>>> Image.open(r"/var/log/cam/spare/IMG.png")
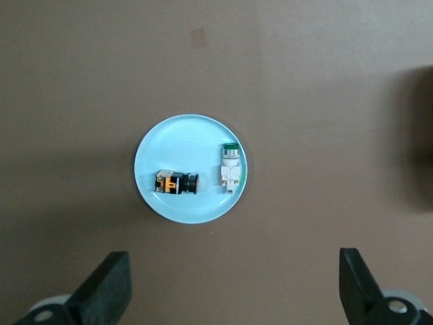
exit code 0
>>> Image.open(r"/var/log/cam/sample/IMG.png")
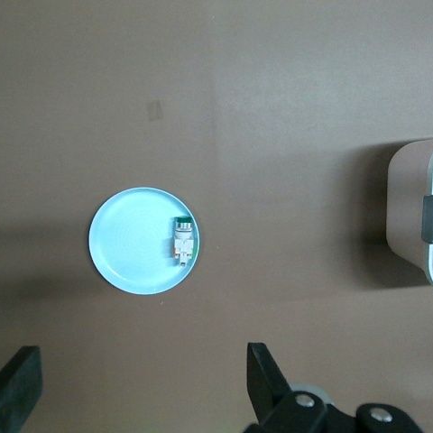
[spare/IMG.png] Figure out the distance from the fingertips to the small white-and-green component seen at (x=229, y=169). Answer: about 405 millimeters
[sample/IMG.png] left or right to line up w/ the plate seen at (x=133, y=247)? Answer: left
